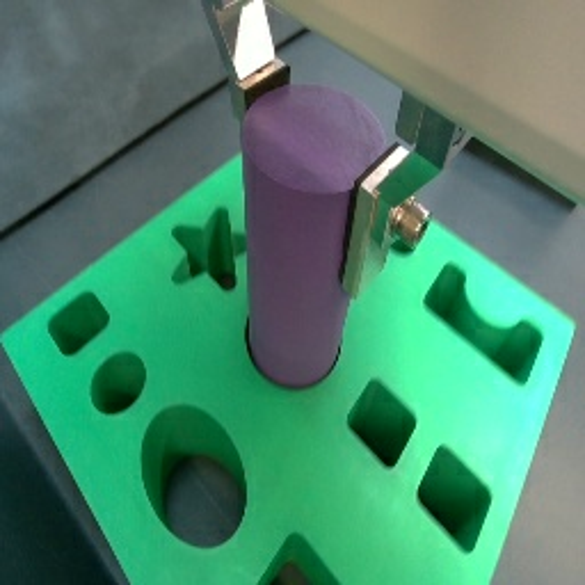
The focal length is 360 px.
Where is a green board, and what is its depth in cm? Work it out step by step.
Position in the image: (407, 465)
Edges: (23, 319), (521, 479)
Size in the image = sqrt((521 - 23)^2 + (479 - 319)^2) = 523 px
Real size: about 26.0 cm
Depth = focal length * real size / size in the image = 360 * 26.0 / 523 = 17.9 cm
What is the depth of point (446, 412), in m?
0.179
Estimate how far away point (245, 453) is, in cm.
16.4
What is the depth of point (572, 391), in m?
0.246
